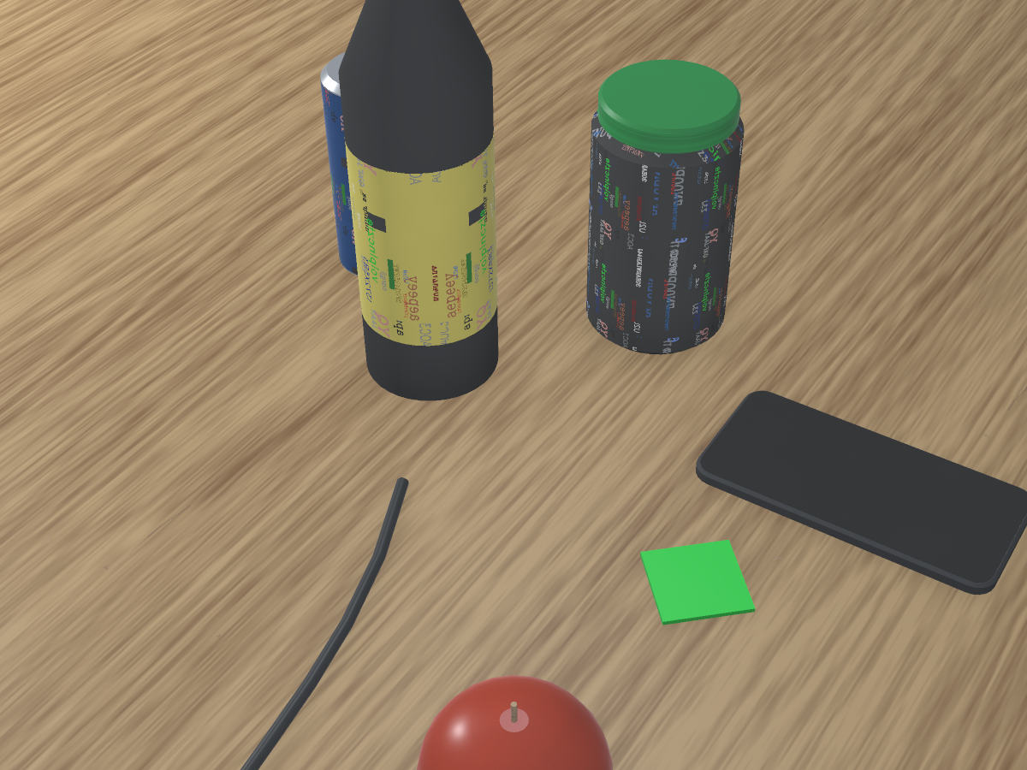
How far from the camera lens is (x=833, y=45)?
113.7 centimetres

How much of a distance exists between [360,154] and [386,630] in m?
0.233

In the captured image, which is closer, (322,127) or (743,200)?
(743,200)

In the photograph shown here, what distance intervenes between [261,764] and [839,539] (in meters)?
0.304

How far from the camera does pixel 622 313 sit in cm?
85.0

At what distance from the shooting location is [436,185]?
2.453 feet

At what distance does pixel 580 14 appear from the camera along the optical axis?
3.868 feet

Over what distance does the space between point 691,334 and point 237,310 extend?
0.271 metres

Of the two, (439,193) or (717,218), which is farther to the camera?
(717,218)

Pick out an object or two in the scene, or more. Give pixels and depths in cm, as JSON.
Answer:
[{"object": "jar", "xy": [662, 204], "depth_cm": 79.4}]

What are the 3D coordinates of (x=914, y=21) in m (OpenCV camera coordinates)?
(0.309, -0.280, 1.164)

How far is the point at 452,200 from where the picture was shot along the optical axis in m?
0.757

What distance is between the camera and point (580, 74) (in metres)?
1.109

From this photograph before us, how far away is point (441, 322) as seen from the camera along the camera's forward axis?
805mm

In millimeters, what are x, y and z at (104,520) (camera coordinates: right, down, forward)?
(-209, 70, 774)

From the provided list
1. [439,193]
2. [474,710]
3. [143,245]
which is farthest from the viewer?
[143,245]

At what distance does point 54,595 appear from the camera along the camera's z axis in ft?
2.418

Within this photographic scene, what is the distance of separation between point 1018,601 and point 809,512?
10.8 centimetres
